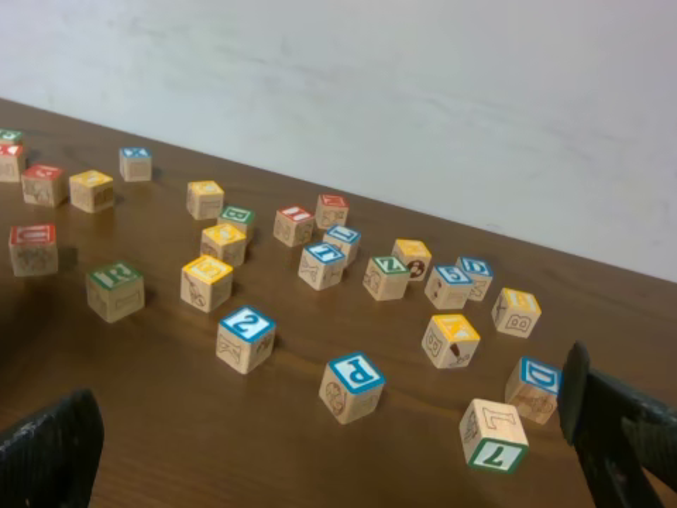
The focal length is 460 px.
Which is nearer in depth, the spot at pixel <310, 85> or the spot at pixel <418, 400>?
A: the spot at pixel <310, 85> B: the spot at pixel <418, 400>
B
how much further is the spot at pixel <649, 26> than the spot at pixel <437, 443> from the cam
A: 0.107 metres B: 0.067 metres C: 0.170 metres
C
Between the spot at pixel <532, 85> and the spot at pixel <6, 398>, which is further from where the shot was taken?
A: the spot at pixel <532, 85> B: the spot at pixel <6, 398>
A
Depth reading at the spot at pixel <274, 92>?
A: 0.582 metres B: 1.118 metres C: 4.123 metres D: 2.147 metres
A
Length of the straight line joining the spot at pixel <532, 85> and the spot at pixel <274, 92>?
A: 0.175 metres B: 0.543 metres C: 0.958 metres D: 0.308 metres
D
